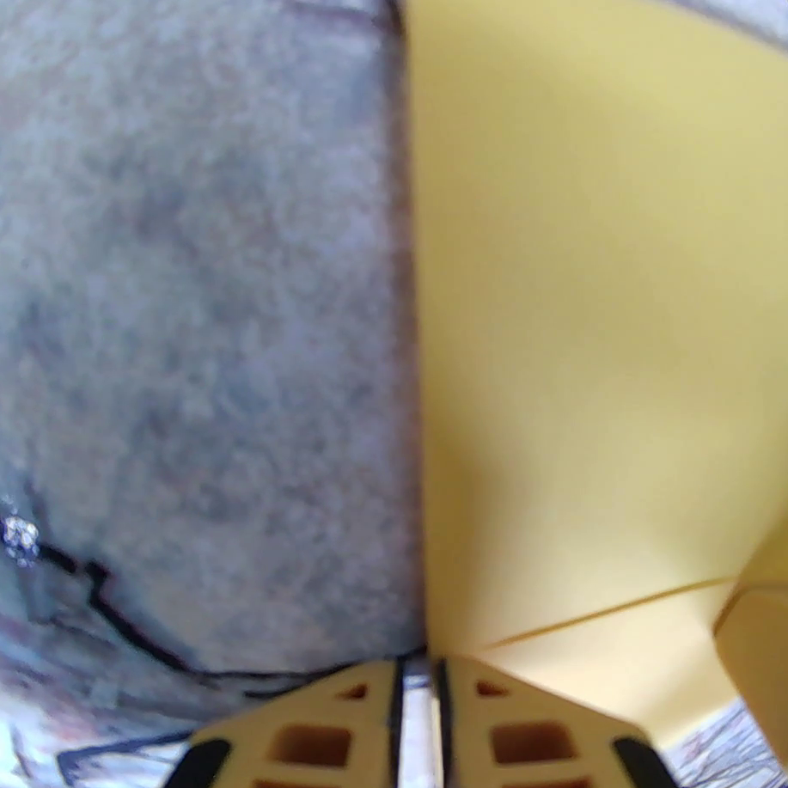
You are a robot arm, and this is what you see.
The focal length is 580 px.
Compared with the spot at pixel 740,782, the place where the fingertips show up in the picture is higher.
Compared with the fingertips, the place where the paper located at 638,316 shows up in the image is higher.
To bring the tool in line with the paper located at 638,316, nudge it right.
